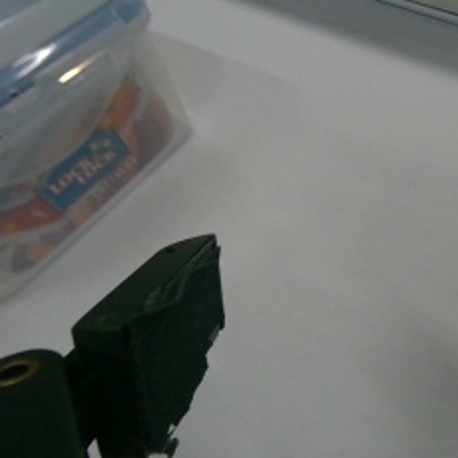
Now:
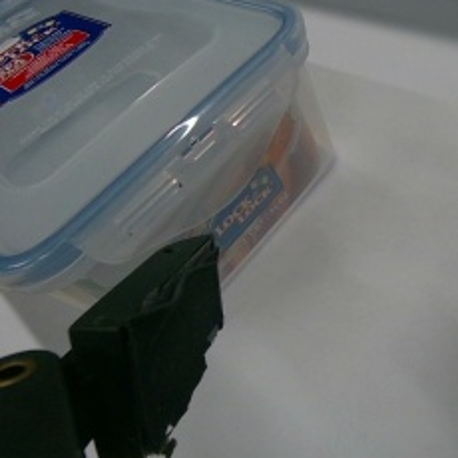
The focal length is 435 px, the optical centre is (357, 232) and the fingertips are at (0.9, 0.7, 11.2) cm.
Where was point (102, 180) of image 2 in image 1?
out of view
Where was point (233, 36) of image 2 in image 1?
[64, 0]
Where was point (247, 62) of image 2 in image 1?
[78, 23]
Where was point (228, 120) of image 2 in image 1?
[53, 77]
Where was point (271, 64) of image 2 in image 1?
[101, 27]
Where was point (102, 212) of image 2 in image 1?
out of view
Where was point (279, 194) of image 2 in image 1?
[125, 159]
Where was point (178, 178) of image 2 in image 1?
out of view
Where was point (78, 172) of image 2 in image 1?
out of view
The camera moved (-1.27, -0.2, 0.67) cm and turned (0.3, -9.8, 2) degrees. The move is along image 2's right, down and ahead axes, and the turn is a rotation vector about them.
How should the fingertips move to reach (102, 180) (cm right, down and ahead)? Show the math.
Same point in image 1: out of view, so can't triangulate
Depth ≈ 12.1 cm
Right of the camera = (x - centre x) * depth / focal length = (102 - 357) * 12.1 / 435 = -7.1 cm
Down from the camera = (y - centre y) * depth / focal length = (180 - 232) * 12.1 / 435 = -1.4 cm
From the fingertips = (right, down, depth) - fingertips = (-7.1, -1.4, 12.1) - (0.9, 0.7, 11.2) = (-8.0, -2.1, 0.9) cm
Is that point where the fingertips would close? no
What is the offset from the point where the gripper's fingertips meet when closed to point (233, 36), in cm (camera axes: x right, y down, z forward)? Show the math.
Same point in image 1: (64, 0)
Lens distortion: too large to triangulate
Depth ≈ 14.5 cm
Right of the camera = (x - centre x) * depth / focal length = (233 - 357) * 14.5 / 435 = -4.1 cm
Down from the camera = (y - centre y) * depth / focal length = (36 - 232) * 14.5 / 435 = -6.5 cm
From the fingertips = (right, down, depth) - fingertips = (-4.1, -6.5, 14.5) - (0.9, 0.7, 11.2) = (-5.0, -7.2, 3.3) cm
Is that point where the fingertips would close? no
